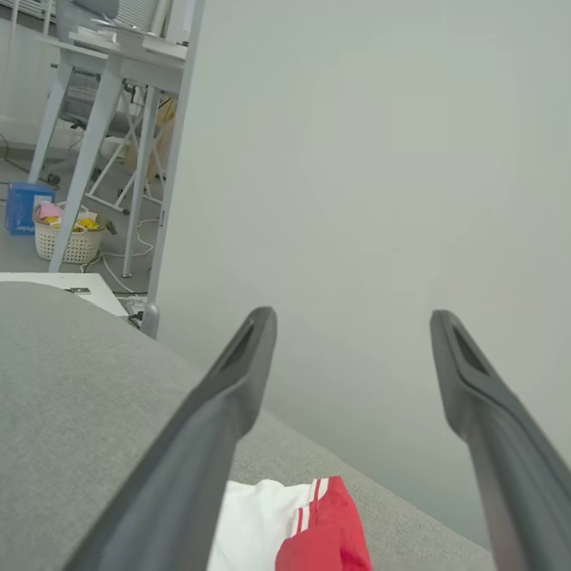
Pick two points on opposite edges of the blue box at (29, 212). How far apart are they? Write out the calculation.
True size ~ 20.9 cm
Opposite edges: (27, 235), (32, 184)
Size in pixels = sqrt((32 - 27)**2 + (235 - 184)**2) = 51 px
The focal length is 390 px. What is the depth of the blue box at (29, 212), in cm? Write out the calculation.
Depth = focal length * true size / size in pixels = 390 * 20.9 / 51 = 159.8 cm
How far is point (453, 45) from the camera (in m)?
0.488
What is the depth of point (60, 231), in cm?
117.3
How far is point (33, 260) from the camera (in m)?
1.385
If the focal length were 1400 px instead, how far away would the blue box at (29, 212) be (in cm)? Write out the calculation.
Depth = focal length * true size / size in pixels = 1400 * 20.9 / 51 = 573.7 cm
